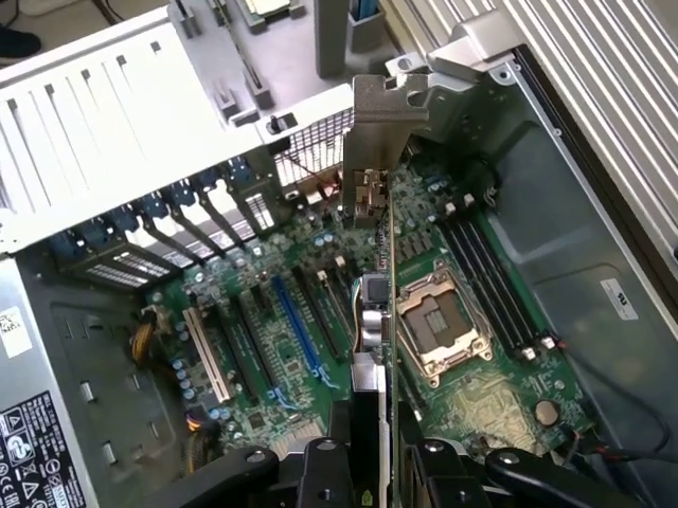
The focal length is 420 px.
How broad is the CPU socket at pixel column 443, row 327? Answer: About 7.8 centimeters
